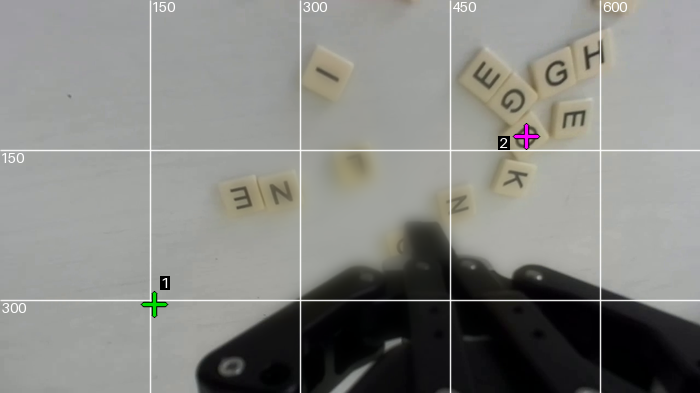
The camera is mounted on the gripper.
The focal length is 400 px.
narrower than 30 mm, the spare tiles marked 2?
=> yes
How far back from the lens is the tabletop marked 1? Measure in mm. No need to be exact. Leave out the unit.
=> 220
